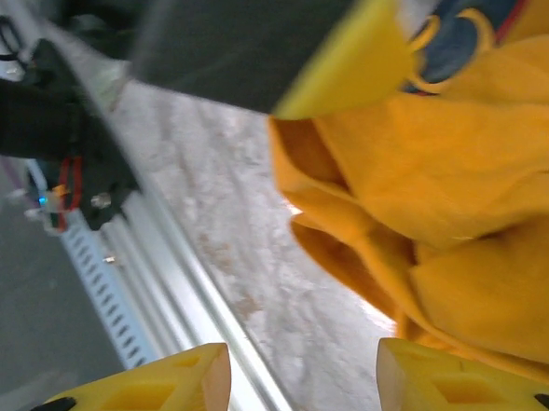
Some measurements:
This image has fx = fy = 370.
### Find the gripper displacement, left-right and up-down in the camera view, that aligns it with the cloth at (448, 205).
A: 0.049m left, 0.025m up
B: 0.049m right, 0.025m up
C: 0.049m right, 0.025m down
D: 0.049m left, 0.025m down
B

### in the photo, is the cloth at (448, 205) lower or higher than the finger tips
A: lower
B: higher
B

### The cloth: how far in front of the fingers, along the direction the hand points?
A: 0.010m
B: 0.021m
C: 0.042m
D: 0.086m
C

